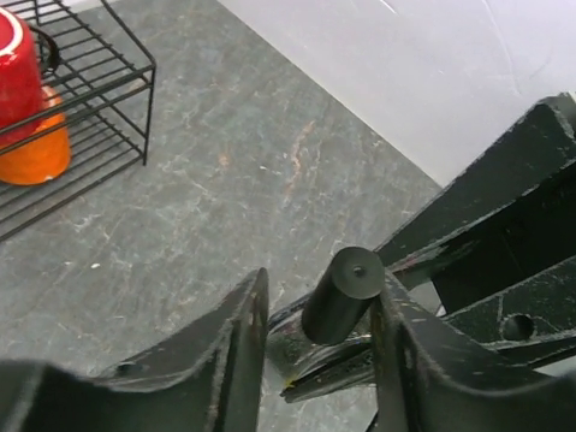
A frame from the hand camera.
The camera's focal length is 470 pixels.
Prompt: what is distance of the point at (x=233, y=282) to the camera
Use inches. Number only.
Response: 22.9

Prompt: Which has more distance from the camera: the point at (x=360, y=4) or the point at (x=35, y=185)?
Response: point at (x=360, y=4)

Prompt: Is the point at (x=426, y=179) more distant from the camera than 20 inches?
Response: Yes

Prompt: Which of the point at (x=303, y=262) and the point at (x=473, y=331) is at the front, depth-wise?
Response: point at (x=473, y=331)

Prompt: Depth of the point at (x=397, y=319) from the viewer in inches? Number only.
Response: 4.0

